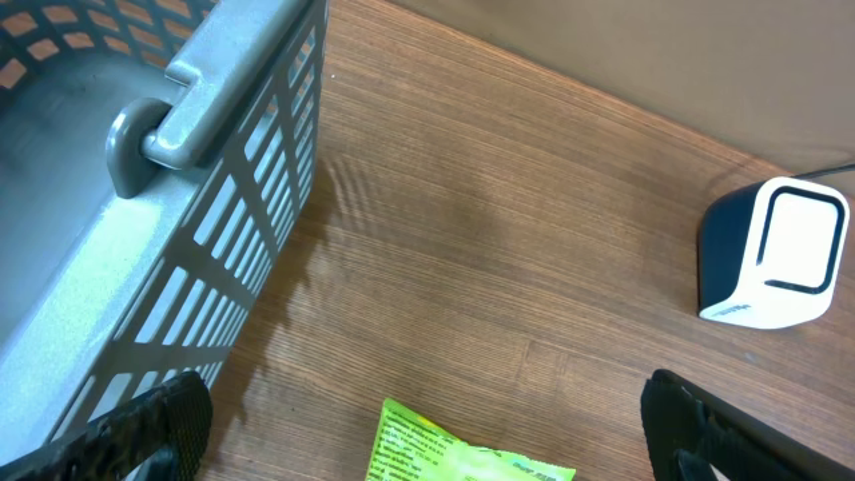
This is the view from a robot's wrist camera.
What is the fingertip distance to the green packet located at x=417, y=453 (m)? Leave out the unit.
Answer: 0.246
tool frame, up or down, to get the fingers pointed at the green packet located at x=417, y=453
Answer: down
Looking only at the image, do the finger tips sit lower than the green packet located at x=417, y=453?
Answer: no
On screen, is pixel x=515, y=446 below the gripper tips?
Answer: yes
